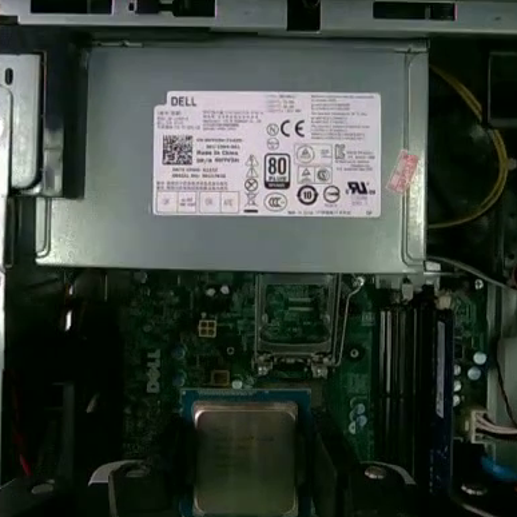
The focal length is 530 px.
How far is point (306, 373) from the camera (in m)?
0.318
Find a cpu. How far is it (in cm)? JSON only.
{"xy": [245, 457], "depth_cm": 14.6}
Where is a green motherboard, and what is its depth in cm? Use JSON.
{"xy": [162, 365], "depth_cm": 32.1}
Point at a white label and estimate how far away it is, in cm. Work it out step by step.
Pixel: (242, 167)
Opposite edges: (154, 154), (380, 154)
Apparent size = 380 - 154 = 226 px
True size ≈ 7.7 cm
Distance = focal length × true size / apparent size = 530 × 7.7 / 226 = 18.1 cm
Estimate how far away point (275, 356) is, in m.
0.315
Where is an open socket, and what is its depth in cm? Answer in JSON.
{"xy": [298, 314], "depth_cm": 32.0}
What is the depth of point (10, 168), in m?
0.168
